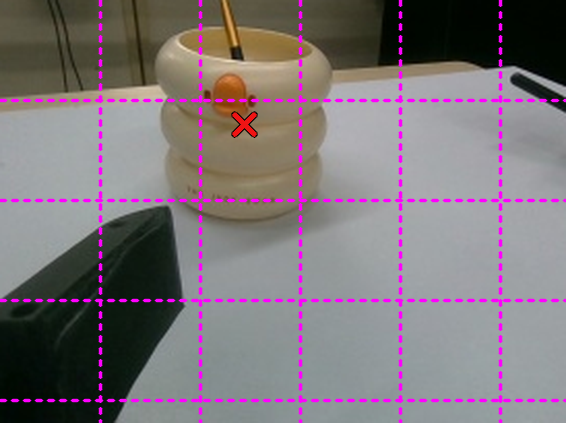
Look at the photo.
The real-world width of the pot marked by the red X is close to ninety-six millimetres.
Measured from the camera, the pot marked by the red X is two hundred forty-four millimetres away.
